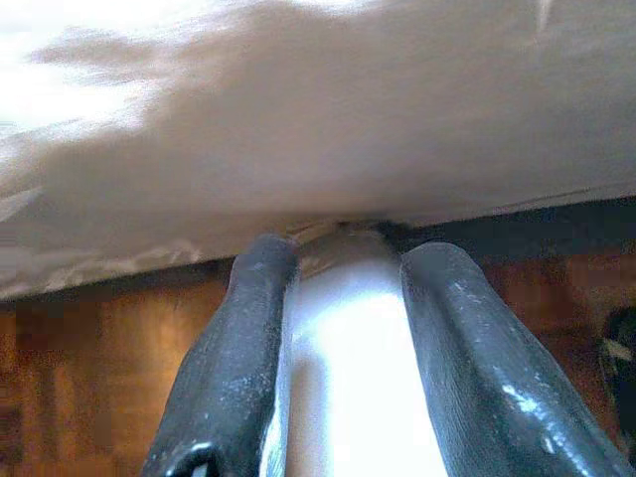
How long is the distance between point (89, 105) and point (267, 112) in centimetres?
5.2

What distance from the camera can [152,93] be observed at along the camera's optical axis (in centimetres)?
11.5

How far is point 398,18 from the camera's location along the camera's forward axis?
3.70 inches

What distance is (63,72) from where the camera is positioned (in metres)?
0.109

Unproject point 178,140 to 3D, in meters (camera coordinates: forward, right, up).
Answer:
(0.133, -0.046, 0.033)

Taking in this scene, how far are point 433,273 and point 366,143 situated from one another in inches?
2.90

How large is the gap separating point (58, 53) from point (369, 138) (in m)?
0.093

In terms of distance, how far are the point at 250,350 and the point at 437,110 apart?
0.323 feet

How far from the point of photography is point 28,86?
112 millimetres

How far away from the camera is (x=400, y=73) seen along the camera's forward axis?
110 millimetres

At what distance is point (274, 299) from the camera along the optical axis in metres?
0.069

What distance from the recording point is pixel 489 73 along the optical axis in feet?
0.362

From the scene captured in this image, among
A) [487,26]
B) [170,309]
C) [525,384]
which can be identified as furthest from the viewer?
[170,309]

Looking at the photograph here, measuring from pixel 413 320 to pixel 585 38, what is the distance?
84mm

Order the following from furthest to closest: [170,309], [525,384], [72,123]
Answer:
[170,309] → [72,123] → [525,384]

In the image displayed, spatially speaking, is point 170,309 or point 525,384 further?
point 170,309

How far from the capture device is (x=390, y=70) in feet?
0.357

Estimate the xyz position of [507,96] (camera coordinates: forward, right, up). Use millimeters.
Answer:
(119, 57, 43)

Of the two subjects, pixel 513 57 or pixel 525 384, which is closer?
pixel 525 384

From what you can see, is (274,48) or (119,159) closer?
(274,48)

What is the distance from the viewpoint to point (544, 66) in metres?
0.108

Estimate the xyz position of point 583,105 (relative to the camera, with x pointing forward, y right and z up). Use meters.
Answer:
(0.125, 0.084, 0.042)

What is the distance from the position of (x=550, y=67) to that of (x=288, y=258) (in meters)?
0.090
